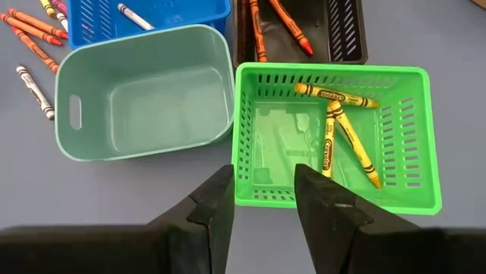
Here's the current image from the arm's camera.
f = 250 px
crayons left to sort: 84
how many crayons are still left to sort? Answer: 84 crayons
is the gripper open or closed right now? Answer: the gripper is open, with a gap between its two black fingers.
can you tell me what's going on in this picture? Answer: a black gripper is reaching over a grey table with several plastic baskets and bins, some holding crayons, and more crayons lying loose on the table.
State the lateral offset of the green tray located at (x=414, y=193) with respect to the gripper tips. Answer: 126 mm to the right
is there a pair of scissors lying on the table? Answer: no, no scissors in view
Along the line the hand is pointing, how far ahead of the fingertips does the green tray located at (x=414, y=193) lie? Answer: 71 mm
